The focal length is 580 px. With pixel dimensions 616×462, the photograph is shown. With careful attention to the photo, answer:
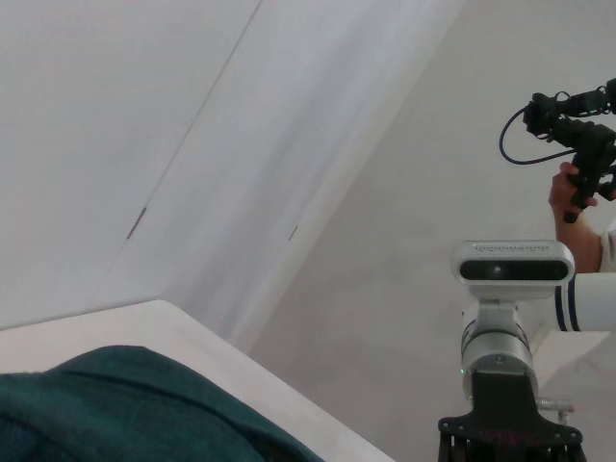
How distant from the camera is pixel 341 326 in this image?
169.8 centimetres

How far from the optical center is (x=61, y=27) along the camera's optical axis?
1.370ft

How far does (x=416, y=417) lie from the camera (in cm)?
165.6

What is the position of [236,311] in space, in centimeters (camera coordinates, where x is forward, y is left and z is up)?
(135.0, 15.0, -18.0)

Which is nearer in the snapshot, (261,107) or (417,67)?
(261,107)

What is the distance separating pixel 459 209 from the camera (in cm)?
163.8

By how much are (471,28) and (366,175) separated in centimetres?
49.5

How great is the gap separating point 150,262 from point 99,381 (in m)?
0.561

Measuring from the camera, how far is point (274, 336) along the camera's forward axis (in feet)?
5.682

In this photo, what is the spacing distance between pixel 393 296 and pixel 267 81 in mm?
1032

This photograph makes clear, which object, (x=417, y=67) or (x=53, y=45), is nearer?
(x=53, y=45)

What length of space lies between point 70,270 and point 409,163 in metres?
1.205

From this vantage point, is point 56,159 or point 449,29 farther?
point 449,29

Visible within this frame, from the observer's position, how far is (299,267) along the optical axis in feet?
5.615

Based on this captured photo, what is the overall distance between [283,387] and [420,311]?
885 mm

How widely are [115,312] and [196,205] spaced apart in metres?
0.174

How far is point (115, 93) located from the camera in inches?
20.15

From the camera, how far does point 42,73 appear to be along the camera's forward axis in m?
0.428

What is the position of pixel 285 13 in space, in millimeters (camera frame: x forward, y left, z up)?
(701, 19, 261)

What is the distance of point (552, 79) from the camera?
62.96 inches

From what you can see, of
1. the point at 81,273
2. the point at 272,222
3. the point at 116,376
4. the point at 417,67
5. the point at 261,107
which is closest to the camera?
the point at 116,376

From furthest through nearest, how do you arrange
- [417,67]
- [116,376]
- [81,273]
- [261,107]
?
[417,67], [261,107], [81,273], [116,376]

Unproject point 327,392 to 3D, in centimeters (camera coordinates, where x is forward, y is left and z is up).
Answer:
(170.3, -7.6, -46.0)
